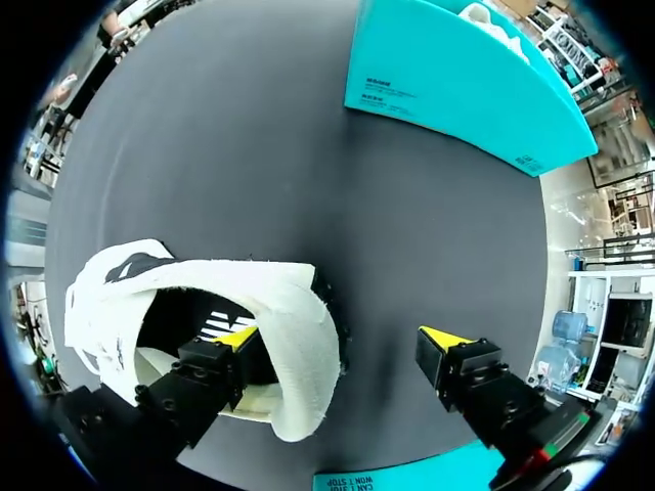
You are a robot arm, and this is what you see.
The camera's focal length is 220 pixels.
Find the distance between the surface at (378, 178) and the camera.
The depth is 0.181 metres.
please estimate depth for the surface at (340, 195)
0.175 metres or so.
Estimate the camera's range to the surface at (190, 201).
Depth: 0.157 metres.
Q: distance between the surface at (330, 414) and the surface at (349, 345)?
They're about 0.079 metres apart.
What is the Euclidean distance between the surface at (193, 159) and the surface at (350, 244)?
About 0.174 metres, straight-line.
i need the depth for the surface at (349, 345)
Looks like 0.168 metres.
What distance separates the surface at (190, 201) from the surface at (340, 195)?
0.137 metres
